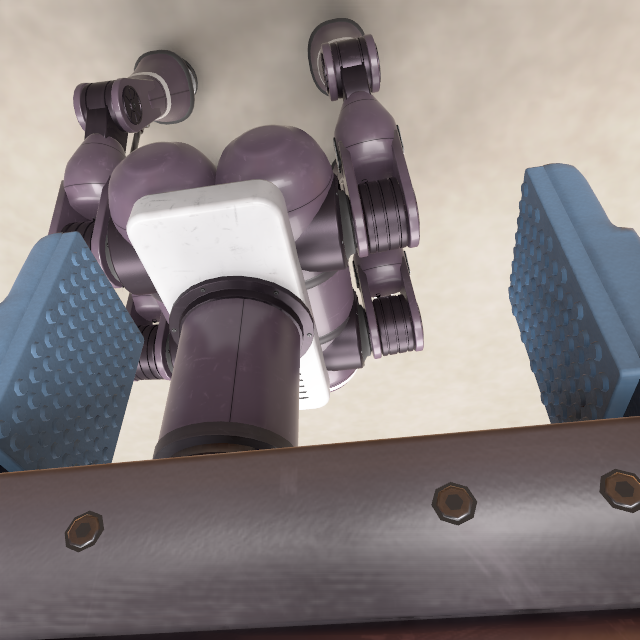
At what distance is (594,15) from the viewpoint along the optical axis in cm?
103.0

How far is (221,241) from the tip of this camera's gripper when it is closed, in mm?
541

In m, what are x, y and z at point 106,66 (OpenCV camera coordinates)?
(-0.420, -0.498, 1.092)

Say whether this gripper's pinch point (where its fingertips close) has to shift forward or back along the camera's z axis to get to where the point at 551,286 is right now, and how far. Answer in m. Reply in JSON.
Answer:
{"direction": "back", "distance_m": 0.029}

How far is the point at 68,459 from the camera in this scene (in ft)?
0.35

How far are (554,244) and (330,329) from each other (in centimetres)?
74.3

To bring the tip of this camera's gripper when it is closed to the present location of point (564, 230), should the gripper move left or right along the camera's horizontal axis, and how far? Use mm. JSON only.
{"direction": "right", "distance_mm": 46}

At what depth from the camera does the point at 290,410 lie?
0.64 meters

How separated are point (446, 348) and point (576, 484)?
1.73 m

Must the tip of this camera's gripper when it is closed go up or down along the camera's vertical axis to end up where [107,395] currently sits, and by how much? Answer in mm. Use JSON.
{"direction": "down", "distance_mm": 30}

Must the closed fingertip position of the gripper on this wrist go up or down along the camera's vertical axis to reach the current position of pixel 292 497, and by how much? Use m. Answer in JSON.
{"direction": "down", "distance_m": 0.034}

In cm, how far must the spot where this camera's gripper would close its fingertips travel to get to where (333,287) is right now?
66.2

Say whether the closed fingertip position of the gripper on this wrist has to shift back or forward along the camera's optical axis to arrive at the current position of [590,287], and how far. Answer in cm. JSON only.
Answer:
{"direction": "back", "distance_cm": 4.3}

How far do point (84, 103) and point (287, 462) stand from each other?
89.8cm

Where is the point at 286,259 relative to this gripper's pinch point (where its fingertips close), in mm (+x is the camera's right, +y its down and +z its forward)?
(-38, -61, 544)

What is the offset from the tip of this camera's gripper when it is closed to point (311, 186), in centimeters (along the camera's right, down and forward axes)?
(-0.7, -14.9, 54.1)

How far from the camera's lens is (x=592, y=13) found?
1028mm

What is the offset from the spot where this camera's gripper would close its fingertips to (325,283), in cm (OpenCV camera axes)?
(1.1, -3.8, 64.4)

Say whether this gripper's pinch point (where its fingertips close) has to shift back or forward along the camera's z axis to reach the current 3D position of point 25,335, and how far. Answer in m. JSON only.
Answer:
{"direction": "back", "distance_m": 0.029}

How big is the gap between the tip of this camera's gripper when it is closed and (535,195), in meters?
0.05
